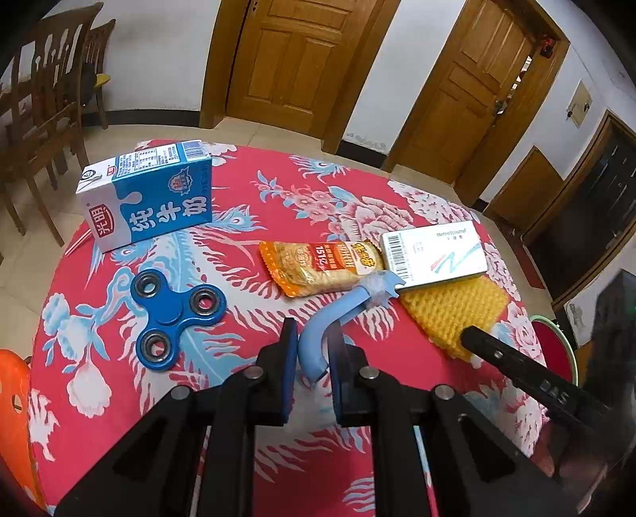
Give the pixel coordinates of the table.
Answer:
(99, 398)

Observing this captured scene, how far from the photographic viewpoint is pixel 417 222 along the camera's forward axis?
0.297m

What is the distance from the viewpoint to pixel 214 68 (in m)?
1.079

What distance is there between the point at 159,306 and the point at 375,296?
0.133 meters

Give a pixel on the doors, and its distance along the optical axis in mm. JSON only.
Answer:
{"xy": [294, 60], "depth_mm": 1227}

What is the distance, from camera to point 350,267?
7.27 inches

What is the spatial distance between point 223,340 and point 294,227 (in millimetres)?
122

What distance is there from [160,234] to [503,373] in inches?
11.30

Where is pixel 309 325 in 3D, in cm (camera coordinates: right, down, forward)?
(-0.3, 3.0, 11.5)

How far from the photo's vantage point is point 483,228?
374mm

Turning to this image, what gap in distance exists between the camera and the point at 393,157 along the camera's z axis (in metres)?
1.589

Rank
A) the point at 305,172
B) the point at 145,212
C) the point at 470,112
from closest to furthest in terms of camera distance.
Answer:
the point at 145,212
the point at 305,172
the point at 470,112

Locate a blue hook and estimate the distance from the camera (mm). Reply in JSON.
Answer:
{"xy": [338, 314], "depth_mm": 119}

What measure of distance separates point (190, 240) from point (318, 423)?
0.545ft

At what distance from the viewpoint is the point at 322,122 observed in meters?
1.576

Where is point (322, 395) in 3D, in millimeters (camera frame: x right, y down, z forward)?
(5, 84, 140)

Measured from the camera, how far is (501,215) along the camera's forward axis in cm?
188.3

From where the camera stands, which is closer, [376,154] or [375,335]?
[375,335]

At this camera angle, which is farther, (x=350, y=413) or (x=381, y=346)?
(x=381, y=346)

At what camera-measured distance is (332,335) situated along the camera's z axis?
0.347 ft
